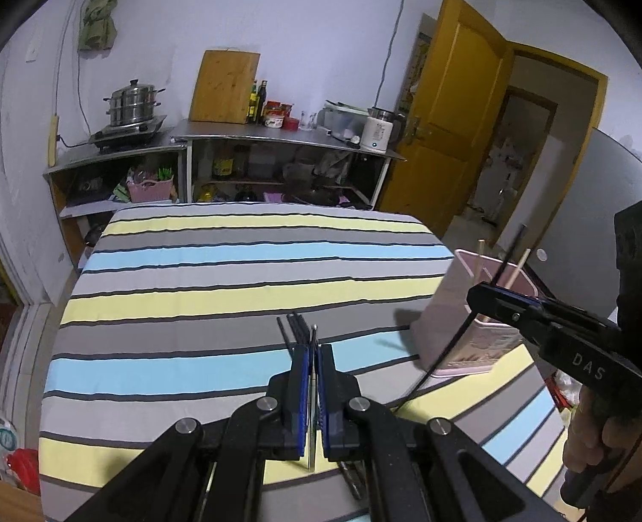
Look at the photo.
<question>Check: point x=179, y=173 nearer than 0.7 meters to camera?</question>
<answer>no</answer>
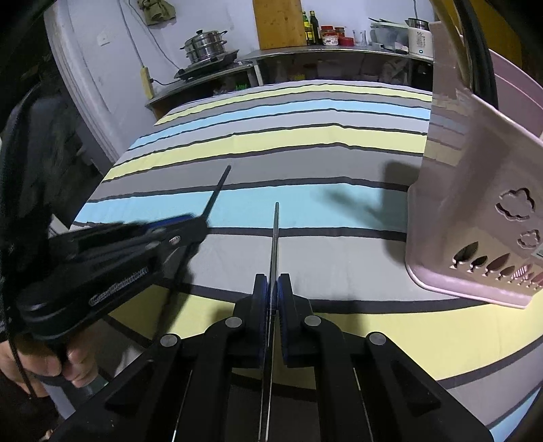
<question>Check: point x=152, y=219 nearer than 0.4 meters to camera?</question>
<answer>yes</answer>
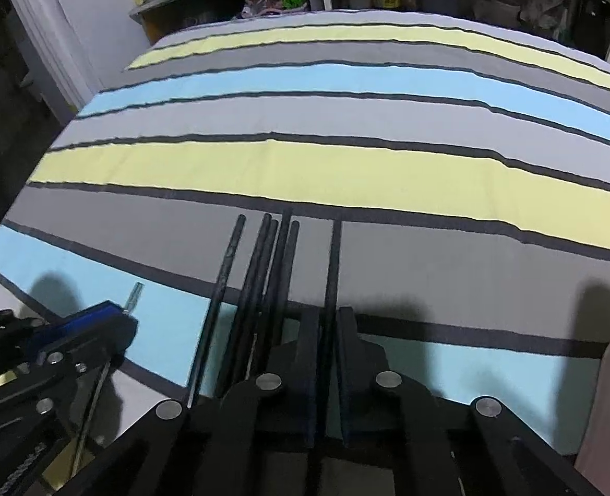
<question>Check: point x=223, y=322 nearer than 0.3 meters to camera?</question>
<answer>yes</answer>
